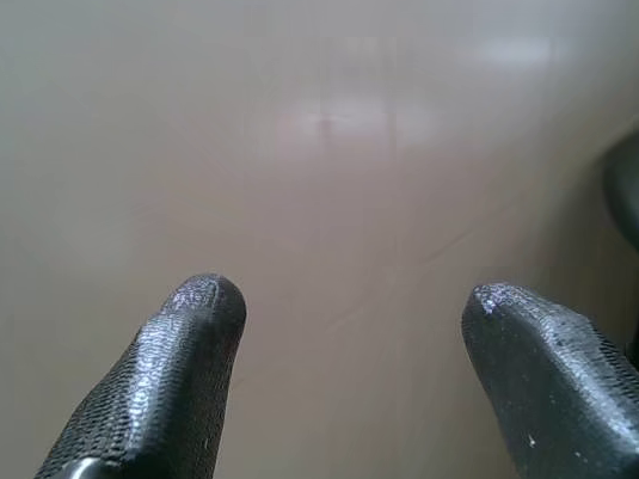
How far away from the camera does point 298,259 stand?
287mm

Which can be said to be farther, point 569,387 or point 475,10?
point 475,10

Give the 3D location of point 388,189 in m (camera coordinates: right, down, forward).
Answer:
(0.046, -0.033, 0.324)

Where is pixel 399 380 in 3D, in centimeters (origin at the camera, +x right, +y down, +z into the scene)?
(6.8, 12.0, 41.2)

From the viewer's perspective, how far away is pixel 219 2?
207 mm

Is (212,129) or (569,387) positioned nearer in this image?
(569,387)

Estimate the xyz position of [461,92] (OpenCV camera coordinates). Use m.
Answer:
(0.101, -0.104, 0.344)

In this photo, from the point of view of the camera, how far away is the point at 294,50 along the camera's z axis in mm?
240

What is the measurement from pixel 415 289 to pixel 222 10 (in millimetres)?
252

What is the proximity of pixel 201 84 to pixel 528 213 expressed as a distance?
1.210 ft

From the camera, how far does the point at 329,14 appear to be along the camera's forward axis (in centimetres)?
24.7

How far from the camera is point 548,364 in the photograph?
0.07 metres

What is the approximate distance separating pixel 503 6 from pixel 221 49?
235 millimetres

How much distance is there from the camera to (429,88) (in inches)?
12.52

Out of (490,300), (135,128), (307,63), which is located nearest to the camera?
(490,300)

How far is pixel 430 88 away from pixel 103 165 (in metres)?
0.21

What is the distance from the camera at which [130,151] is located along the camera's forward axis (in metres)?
0.20

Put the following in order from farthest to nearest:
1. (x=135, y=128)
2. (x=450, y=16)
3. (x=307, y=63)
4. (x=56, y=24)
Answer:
(x=450, y=16), (x=307, y=63), (x=135, y=128), (x=56, y=24)

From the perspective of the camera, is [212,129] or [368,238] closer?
[212,129]

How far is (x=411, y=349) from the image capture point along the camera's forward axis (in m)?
0.41

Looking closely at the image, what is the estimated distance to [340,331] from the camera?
1.107 ft

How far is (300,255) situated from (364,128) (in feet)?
0.28
